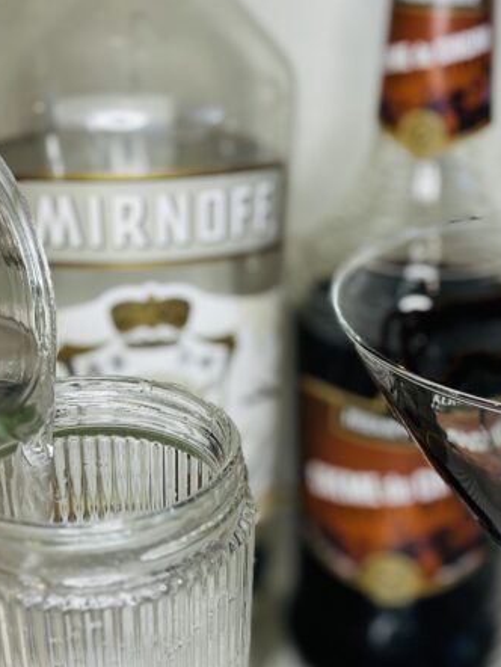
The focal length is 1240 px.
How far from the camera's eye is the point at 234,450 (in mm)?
369

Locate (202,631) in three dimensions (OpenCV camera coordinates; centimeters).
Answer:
(-1, 9, 37)

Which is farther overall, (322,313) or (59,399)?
(322,313)

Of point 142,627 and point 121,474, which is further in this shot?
point 121,474

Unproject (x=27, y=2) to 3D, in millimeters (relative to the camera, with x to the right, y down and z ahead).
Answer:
(-89, -131, 514)

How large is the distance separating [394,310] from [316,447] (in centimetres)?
7

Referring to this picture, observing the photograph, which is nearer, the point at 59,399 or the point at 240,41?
the point at 59,399

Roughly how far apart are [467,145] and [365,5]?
9 centimetres

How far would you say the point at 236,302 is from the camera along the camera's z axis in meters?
0.51

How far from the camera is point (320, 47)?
593 mm

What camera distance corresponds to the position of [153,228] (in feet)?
1.59

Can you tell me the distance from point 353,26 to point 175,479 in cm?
27

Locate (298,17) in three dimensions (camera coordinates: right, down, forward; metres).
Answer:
(0.02, -0.14, 0.59)

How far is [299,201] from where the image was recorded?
618 mm

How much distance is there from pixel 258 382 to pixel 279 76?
131mm

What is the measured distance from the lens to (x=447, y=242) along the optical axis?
1.71 ft

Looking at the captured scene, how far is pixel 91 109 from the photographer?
1.68 feet

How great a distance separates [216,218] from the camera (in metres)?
0.49

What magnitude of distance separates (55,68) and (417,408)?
0.21m

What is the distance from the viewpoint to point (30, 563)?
13.5 inches

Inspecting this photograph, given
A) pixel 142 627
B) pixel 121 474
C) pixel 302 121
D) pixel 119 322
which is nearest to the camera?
pixel 142 627

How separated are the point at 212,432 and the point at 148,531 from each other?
6cm

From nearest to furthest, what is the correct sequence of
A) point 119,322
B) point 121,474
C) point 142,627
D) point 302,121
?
point 142,627, point 121,474, point 119,322, point 302,121
